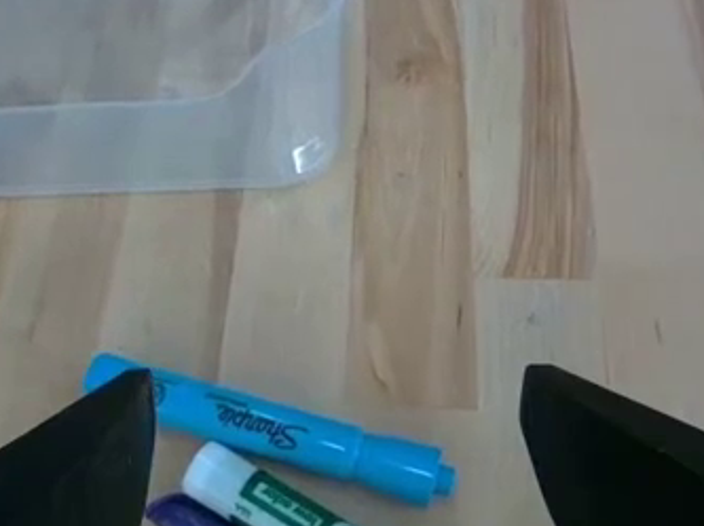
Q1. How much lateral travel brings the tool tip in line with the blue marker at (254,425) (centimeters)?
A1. left: 2

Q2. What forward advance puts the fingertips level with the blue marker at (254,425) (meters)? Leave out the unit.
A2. 0.09

